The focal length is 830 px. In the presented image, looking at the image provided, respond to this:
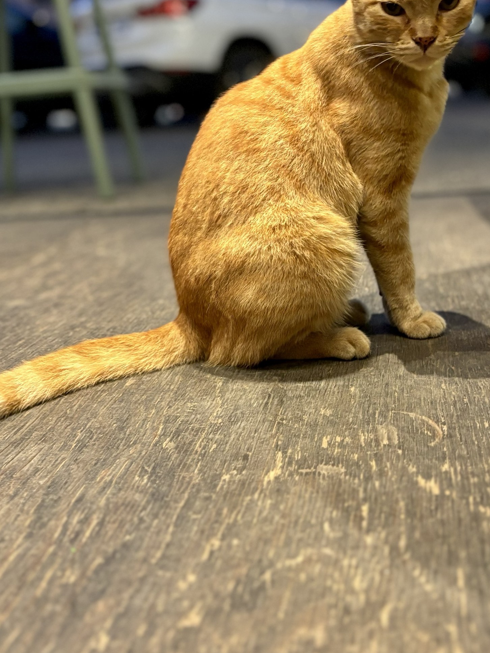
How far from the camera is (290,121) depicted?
55.3 inches

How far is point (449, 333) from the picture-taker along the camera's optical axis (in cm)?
150

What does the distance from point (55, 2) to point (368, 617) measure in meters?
2.90

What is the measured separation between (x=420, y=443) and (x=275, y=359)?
15.9 inches

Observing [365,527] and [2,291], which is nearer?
[365,527]

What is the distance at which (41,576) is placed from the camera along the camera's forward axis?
2.93 ft

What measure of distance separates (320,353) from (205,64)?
501 cm

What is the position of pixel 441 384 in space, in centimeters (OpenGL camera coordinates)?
(30, -9, -128)

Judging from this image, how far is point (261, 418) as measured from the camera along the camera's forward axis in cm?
121

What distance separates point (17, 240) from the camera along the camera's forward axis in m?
2.71

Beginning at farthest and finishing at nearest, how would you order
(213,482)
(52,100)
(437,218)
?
(52,100) → (437,218) → (213,482)

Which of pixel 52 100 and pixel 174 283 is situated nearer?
pixel 174 283

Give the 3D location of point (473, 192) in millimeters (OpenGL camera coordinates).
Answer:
(848, 496, -2995)

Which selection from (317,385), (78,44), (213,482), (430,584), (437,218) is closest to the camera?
(430,584)

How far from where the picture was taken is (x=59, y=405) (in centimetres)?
132

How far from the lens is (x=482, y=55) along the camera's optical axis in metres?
7.17

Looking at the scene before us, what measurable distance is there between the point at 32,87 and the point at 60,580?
2.60 metres

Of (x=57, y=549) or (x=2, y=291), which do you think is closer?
(x=57, y=549)

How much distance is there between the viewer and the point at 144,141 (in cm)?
591

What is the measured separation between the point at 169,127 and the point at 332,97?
18.9 ft

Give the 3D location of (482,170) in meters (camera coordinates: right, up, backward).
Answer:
(1.02, 0.67, -3.48)

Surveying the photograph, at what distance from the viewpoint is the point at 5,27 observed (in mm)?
3723

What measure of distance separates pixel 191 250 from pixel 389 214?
351 mm
